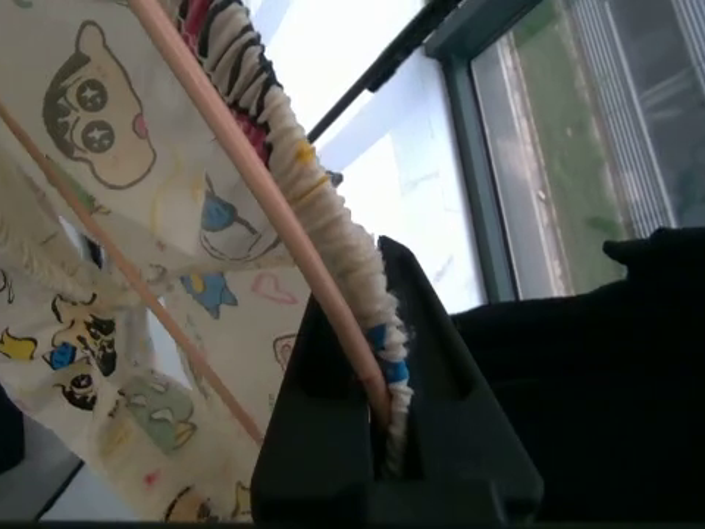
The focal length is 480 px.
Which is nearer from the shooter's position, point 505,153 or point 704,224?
point 704,224

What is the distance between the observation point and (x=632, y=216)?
3.984ft

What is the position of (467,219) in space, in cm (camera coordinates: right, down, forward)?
(36.6, -14.3, 152.9)

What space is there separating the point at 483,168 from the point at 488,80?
31.5 centimetres

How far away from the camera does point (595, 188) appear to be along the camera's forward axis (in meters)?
1.30

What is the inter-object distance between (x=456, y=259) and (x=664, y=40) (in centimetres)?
74.1

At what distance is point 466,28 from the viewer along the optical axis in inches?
61.24

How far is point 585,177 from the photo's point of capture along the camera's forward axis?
1.33 m

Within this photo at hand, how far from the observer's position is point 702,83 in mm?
1098

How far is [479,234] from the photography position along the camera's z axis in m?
1.53

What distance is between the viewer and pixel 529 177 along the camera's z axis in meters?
1.48

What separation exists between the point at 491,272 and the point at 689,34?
75.6cm

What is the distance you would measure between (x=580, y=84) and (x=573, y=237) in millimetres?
427

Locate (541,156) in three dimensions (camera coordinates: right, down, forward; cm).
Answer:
(56.5, -32.4, 144.5)

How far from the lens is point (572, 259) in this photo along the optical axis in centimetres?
135.1

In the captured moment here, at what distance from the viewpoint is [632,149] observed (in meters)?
1.22

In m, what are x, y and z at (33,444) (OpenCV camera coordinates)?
(-0.532, 0.300, 0.748)

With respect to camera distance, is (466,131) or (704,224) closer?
(704,224)

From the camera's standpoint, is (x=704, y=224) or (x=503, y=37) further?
(x=503, y=37)

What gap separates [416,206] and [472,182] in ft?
0.87

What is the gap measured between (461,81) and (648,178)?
2.377 ft
